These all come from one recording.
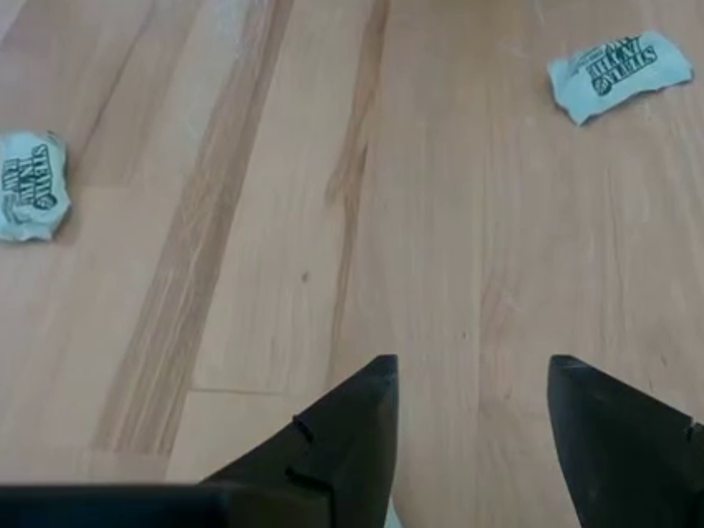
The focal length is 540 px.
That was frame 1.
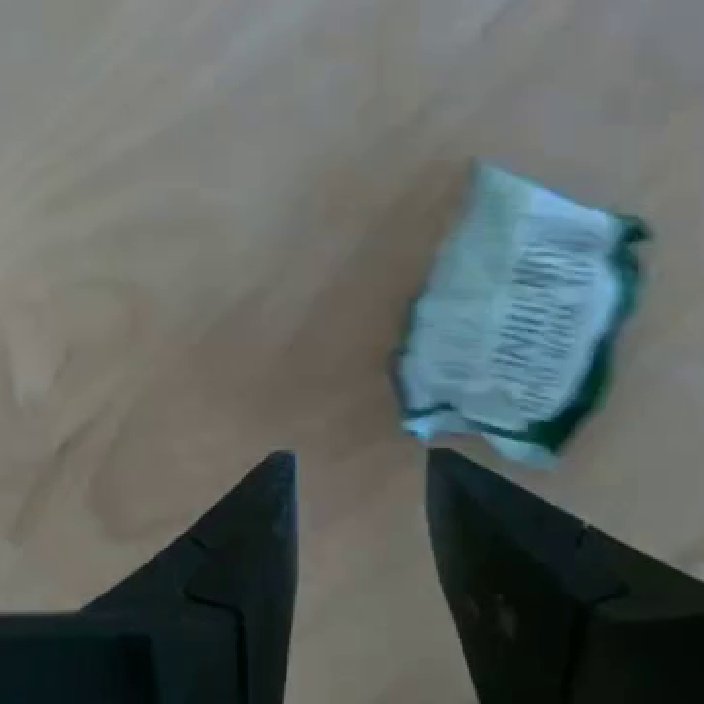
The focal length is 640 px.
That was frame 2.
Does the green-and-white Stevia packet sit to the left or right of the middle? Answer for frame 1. Right.
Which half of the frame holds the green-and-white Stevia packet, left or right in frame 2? Right.
